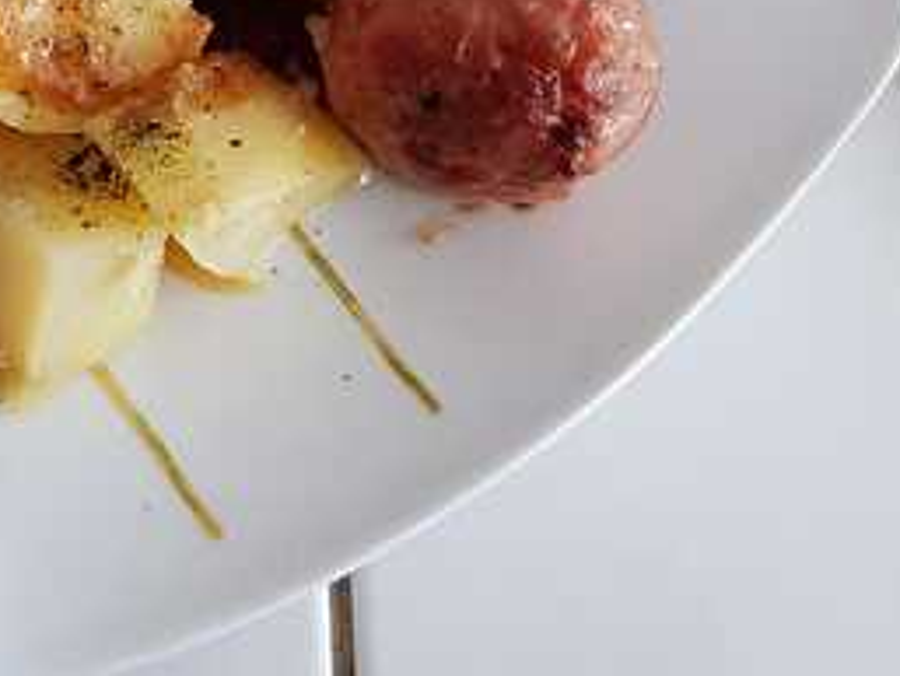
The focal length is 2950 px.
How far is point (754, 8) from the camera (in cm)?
47.3
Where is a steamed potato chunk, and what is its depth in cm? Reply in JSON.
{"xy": [15, 8], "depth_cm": 43.2}
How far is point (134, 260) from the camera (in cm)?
43.0
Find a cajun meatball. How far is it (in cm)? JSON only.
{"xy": [492, 50], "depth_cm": 42.8}
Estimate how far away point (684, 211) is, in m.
0.453
